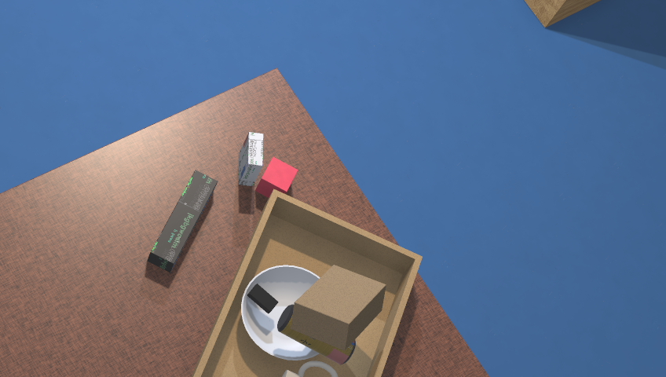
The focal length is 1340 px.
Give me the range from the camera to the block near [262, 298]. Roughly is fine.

8 feet

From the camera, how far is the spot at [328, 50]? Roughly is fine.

13 feet

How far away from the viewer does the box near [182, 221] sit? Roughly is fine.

8 feet

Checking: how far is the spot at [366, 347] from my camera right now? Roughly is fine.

8 feet

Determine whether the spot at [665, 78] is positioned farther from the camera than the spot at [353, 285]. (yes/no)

yes

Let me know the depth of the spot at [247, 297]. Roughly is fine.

8 feet

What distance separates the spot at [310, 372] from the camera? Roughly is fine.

8 feet

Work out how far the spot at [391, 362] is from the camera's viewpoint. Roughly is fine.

8 feet

